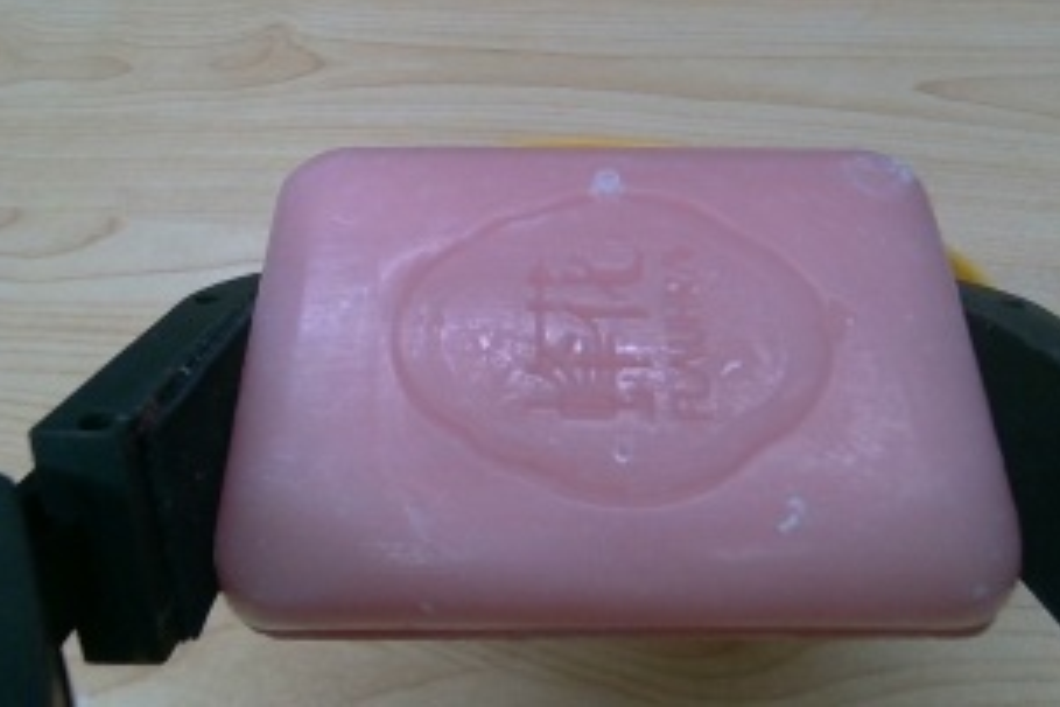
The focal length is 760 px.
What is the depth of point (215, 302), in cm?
8.5
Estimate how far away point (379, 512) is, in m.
0.067
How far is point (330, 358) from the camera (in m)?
0.074
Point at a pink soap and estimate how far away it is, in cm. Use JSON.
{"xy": [617, 393], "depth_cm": 7.0}
